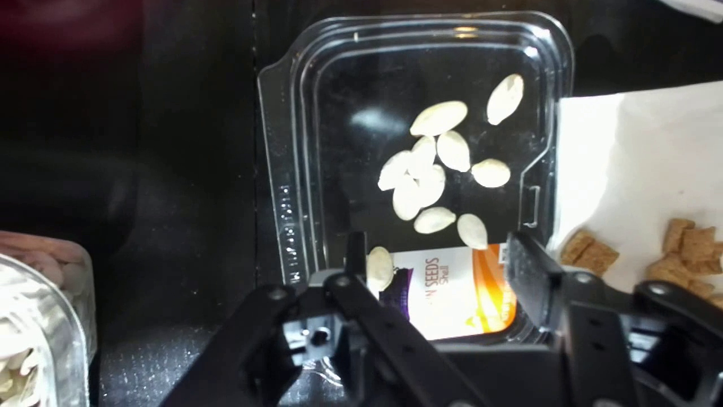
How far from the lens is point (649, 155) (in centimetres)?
20.6

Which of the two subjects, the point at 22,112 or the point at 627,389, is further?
the point at 22,112

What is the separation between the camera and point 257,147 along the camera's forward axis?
183mm

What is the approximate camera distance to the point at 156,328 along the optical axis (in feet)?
0.66

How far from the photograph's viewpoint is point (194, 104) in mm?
174

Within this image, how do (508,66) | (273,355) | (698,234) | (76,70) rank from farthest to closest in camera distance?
1. (698,234)
2. (508,66)
3. (76,70)
4. (273,355)

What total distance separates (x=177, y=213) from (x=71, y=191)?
43 millimetres

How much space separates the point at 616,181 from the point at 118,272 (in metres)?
0.24

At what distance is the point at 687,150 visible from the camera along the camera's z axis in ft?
0.68

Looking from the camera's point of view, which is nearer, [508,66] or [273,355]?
[273,355]

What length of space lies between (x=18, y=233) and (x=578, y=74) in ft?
0.84

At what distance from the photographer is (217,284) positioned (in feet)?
0.65

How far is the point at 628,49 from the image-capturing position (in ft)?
0.64

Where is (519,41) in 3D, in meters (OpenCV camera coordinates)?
(0.068, -0.073, 0.183)

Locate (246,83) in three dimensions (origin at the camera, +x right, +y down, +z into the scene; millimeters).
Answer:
(-50, -52, 175)

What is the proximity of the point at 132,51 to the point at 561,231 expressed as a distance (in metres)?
0.21

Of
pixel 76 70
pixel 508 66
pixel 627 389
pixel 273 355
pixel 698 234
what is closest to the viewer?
pixel 627 389

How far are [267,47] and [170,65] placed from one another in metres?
0.04

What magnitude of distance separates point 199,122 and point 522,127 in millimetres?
147

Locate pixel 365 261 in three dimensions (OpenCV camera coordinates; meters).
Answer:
(0.000, 0.018, 0.139)

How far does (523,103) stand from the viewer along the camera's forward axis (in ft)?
0.64

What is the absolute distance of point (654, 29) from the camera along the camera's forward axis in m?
0.19

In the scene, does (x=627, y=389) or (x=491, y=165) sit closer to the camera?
(x=627, y=389)
